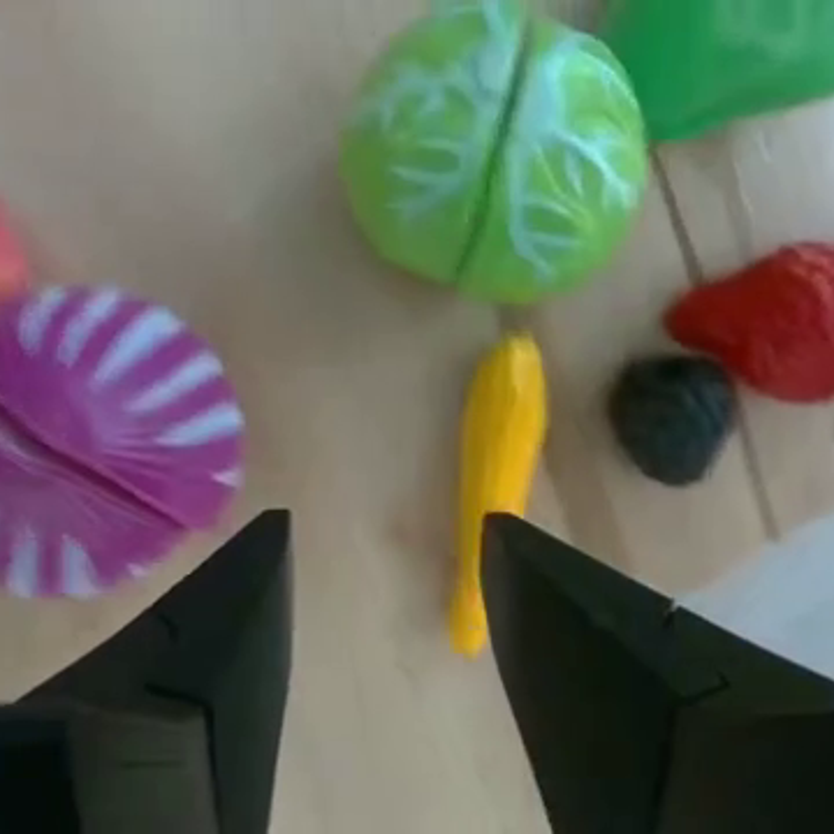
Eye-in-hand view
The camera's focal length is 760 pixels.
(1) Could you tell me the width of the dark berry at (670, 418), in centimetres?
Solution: 2.4 centimetres.
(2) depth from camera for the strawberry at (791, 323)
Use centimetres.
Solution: 14.3 centimetres.
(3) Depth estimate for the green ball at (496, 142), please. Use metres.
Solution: 0.114 metres.
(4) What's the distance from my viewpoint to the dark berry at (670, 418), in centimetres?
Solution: 14.9 centimetres.
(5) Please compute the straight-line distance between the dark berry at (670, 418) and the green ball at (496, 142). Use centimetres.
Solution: 6.9 centimetres.
